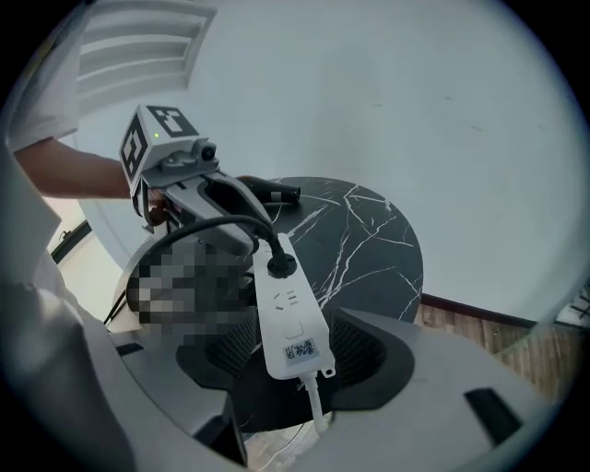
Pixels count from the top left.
Q: Determine whether the black plug at [281, 265] is positioned at a distance of less than 9 inches from the camera.
A: yes
Q: Determine whether the spot at [396, 219] is positioned at a distance of less than 20 inches from the camera.
A: yes
Q: Determine whether the spot at [237, 164] is positioned at a distance of less than 10 inches from the camera.
A: no
Q: Determine whether the spot at [197, 186] is positioned at a distance of less than 9 inches from the camera.
A: yes
Q: Determine whether the spot at [187, 141] is positioned at a distance of less than 2 inches from the camera.
A: no
Q: Determine whether the spot at [326, 123] is positioned at a distance of less than 9 inches from the camera.
A: no
Q: Compute the depth of the spot at [309, 315] in camera coordinates. Answer in a sentence.
A: I'd estimate 4.3 inches.
Q: Would you say the spot at [249, 193] lies more than 3.6 inches from where the camera is?
A: yes
